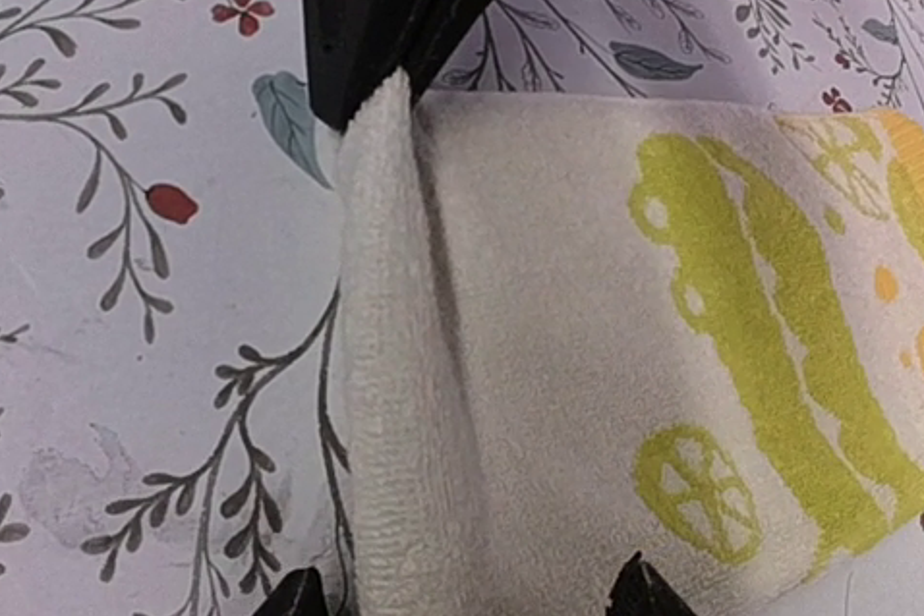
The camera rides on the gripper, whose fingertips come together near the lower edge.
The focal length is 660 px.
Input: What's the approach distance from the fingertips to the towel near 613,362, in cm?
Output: 5.2 cm
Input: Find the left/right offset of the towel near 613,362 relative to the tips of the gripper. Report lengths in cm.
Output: right by 3.1 cm
